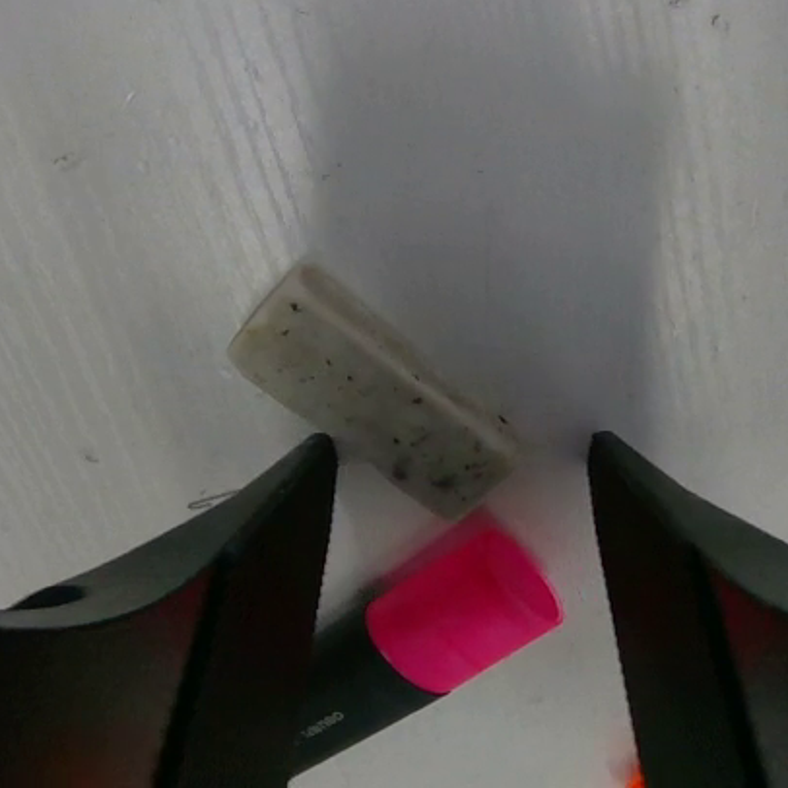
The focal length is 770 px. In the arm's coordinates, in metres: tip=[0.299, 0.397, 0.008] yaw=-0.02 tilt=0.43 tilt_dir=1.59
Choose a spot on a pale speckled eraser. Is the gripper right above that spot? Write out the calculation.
Pale speckled eraser: pixel (371, 408)
Going straight down, the gripper lands at: (462, 425)
Gap right in the image ~ -0.016 m
Gap up in the image ~ 0.008 m
Image right, in the arm's axes = (cos(yaw), sin(yaw)) = (cos(-0.02), sin(-0.02)) = (1.000, -0.020)
Image up, in the arm's axes = (-sin(yaw), cos(yaw)) = (0.020, 1.000)
Move = gap right * image right + gap up * image up = -0.016 * (1.000, -0.020) + 0.008 * (0.020, 1.000) = (-0.016, 0.008) m
New position = tip + move = (0.299, 0.397) + (-0.016, 0.008) = (0.283, 0.405) m
Length of the move = sqrt((-0.016)**2 + 0.008**2) = 0.018 m
Lined up (within 0.02 m)? 0.018 < 0.02, so yes
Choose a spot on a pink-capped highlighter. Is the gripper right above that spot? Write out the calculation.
Pink-capped highlighter: pixel (459, 618)
Going straight down, the gripper lands at: (462, 425)
Gap right in the image ~ 0.000 m
Gap up in the image ~ -0.035 m
Image right, in the arm's axes = (cos(yaw), sin(yaw)) = (cos(-0.02), sin(-0.02)) = (1.000, -0.020)
Image up, in the arm's axes = (-sin(yaw), cos(yaw)) = (0.020, 1.000)
Move = gap right * image right + gap up * image up = 0.000 * (1.000, -0.020) + (-0.035) * (0.020, 1.000) = (-0.001, -0.035) m
New position = tip + move = (0.299, 0.397) + (-0.001, -0.035) = (0.298, 0.362) m
Length of the move = sqrt((-0.001)**2 + (-0.035)**2) = 0.035 m
Lined up (within 0.02 m)? 0.035 >= 0.02, so no
